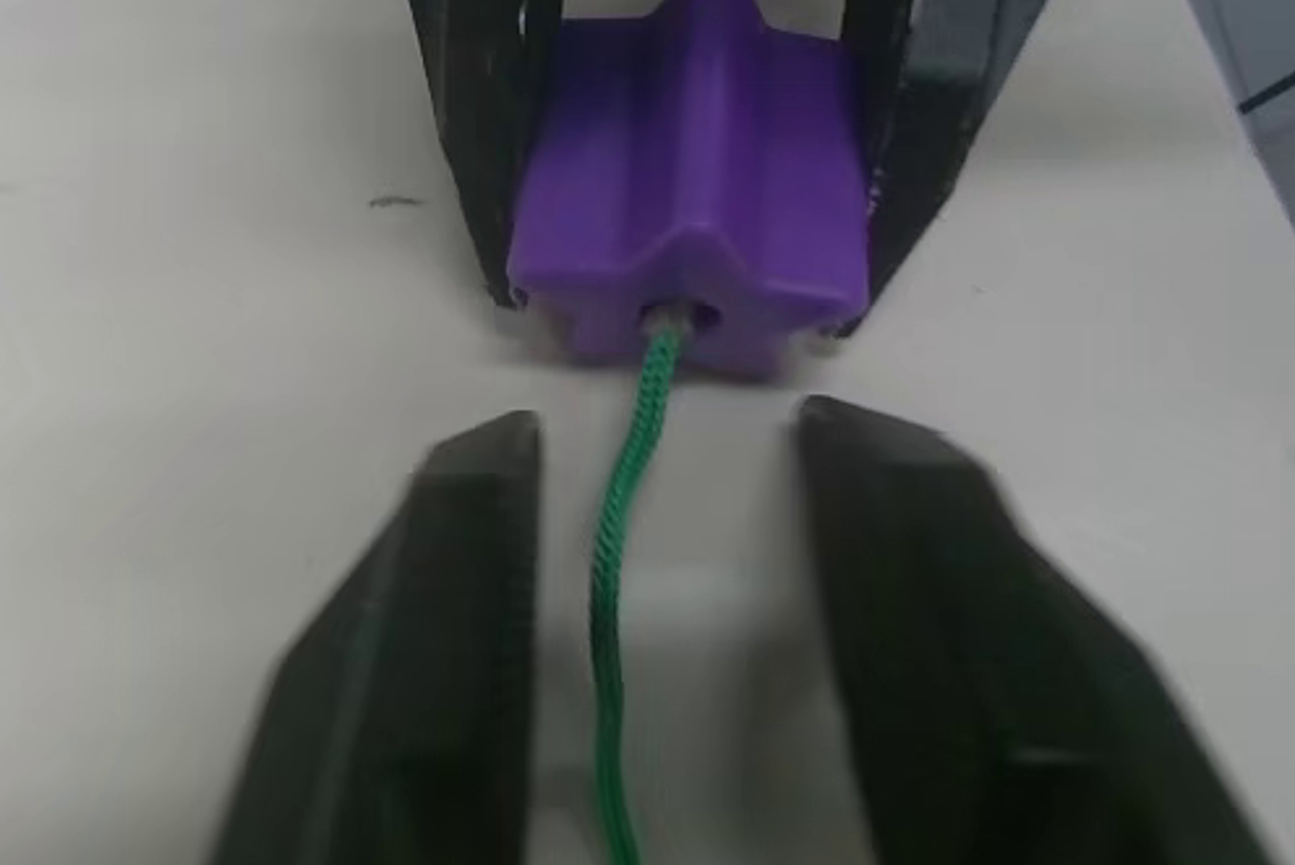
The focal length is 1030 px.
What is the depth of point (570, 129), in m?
0.097
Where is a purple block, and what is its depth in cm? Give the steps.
Position in the image: (693, 176)
Endpoints: (539, 145), (863, 177)
Span in the image = sqrt((863 - 539)^2 + (177 - 145)^2) = 326 px
Actual span: about 3.0 cm
Depth = focal length * actual span / span in the image = 1030 * 3.0 / 326 = 9.5 cm
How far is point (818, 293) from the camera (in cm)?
8.7
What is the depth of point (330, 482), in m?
0.100
